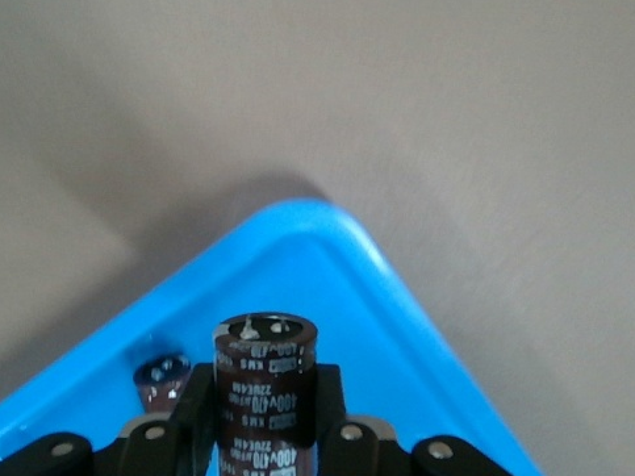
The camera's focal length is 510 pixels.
Tell me the distance between the dark-brown electrolytic capacitor at x=263, y=397 and point x=82, y=44.
1: 9.0 cm
2: 18.0 cm
-> 2: 18.0 cm
Tell me the distance between point x=391, y=468 and point x=527, y=466.
1: 21.3 cm
2: 2.2 cm
3: 4.7 cm
4: 10.0 cm
-> 1: 21.3 cm
Tell me the distance between point x=320, y=328 and point x=593, y=250.
1: 93.8 cm
2: 28.7 cm
3: 15.9 cm
4: 51.9 cm
-> 3: 15.9 cm
Tell me the distance between point x=33, y=213 and point x=476, y=357.
1: 55.3 cm
2: 25.2 cm
3: 121.3 cm
-> 2: 25.2 cm
How far is the dark-brown electrolytic capacitor at x=263, y=397 from where the picture was taken?
1: 2.4 cm
2: 7.7 cm
3: 14.0 cm
4: 4.3 cm
-> 3: 14.0 cm
Find the depth of point x=391, y=468.
1: 35.8 cm
2: 24.5 cm
3: 16.7 cm
4: 11.4 cm
-> 4: 11.4 cm
